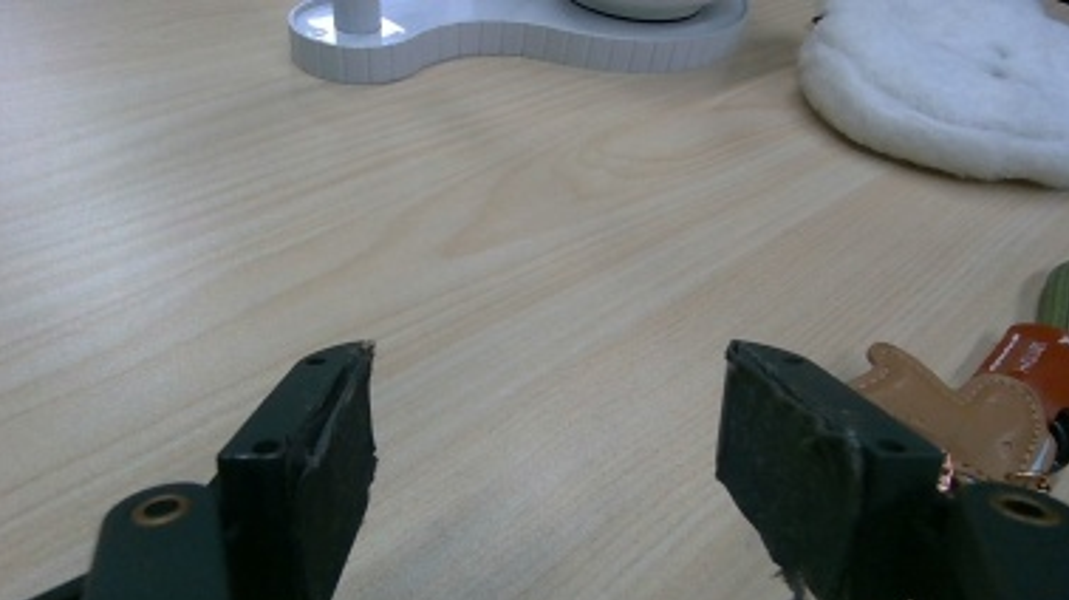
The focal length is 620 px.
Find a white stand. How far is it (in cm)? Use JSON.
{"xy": [428, 32], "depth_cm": 26.3}
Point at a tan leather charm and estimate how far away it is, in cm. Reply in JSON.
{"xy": [982, 420], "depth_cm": 14.5}
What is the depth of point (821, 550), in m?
0.074
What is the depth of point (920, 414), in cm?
14.7
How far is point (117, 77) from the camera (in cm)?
24.0
